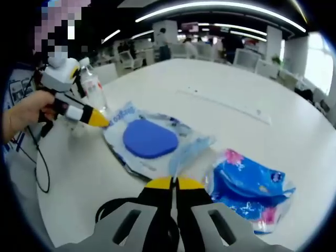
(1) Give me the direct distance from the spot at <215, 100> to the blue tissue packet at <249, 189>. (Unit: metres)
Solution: Somewhere around 0.241 metres.
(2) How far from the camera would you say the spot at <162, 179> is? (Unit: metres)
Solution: The depth is 0.103 metres.
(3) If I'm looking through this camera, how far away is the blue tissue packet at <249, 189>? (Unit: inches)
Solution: It's roughly 3.7 inches from the lens.
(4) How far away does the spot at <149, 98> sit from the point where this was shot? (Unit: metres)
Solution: I'd estimate 0.313 metres.
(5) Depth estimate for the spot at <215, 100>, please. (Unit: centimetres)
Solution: The depth is 28.3 centimetres.
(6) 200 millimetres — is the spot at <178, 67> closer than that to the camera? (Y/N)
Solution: N
